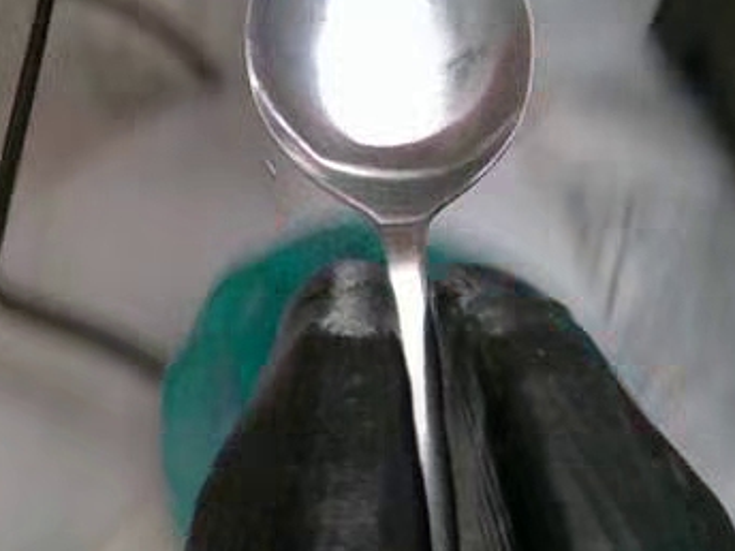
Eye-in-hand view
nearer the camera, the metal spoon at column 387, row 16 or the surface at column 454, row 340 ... surface at column 454, row 340
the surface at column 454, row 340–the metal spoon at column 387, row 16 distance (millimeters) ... 54
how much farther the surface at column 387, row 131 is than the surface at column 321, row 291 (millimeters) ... 35
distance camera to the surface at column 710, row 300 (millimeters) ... 990
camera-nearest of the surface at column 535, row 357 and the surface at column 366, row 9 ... surface at column 535, row 357
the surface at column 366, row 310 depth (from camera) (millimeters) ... 79
